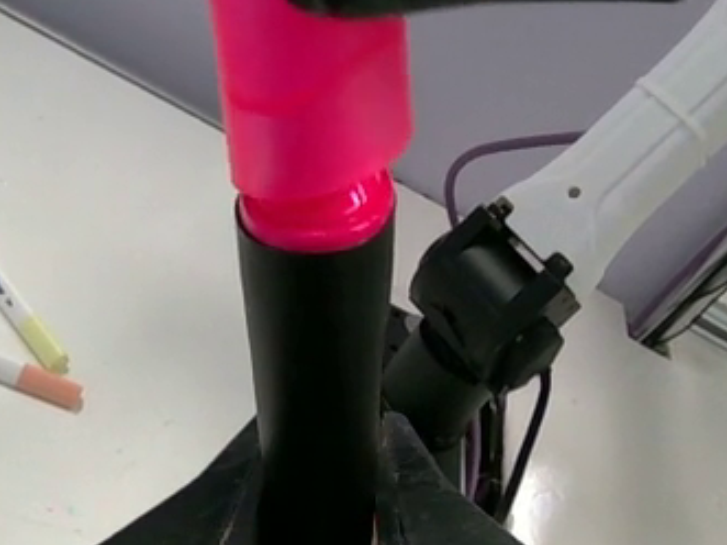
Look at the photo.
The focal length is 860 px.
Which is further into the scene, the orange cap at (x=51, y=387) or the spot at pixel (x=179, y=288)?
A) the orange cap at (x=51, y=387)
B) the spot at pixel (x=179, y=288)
B
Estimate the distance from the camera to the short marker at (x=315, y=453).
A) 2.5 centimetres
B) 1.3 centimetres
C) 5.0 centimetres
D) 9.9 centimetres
D
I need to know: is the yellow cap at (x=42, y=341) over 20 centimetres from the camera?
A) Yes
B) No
A
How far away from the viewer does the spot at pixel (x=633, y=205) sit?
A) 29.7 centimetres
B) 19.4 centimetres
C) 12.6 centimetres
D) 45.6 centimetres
D
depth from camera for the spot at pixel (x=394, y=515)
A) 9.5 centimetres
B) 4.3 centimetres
A
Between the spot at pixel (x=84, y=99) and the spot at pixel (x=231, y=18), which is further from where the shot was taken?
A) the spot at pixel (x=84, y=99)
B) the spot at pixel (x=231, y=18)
A
